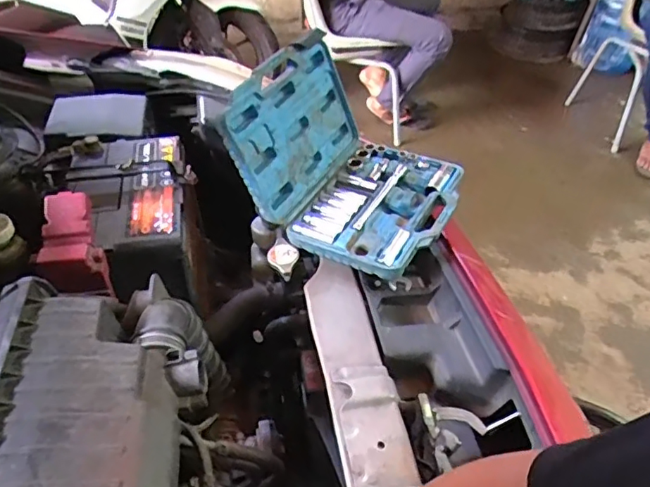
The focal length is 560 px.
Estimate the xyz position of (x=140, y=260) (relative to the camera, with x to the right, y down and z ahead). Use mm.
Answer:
(-227, 21, 686)

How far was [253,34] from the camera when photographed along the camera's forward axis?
2.003 m

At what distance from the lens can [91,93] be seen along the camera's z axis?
0.958m

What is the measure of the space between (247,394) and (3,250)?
1.398 ft

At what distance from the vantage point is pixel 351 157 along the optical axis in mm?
853

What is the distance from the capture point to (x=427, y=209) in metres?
0.775

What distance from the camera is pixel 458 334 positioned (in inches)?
26.63

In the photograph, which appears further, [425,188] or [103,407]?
[425,188]

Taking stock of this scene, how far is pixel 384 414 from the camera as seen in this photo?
587 millimetres

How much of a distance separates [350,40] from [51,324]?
1.745 m

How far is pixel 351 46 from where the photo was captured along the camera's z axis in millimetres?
2078

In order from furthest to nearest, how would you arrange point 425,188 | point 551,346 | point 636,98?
point 636,98
point 551,346
point 425,188

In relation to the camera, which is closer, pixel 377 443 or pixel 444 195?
pixel 377 443

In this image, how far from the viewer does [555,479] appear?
0.280 meters

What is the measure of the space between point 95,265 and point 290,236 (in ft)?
0.828

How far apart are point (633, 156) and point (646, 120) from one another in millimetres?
159

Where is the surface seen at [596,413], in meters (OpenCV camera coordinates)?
(0.640, 0.402, 1.317)

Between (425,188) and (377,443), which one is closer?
(377,443)

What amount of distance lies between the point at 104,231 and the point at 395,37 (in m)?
1.522

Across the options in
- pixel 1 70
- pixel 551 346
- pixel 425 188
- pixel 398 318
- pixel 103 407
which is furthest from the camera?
pixel 551 346

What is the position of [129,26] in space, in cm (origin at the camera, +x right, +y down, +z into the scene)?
(-66.0, -73.3, 188.2)

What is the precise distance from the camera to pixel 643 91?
2085mm

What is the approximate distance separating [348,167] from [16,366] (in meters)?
0.517
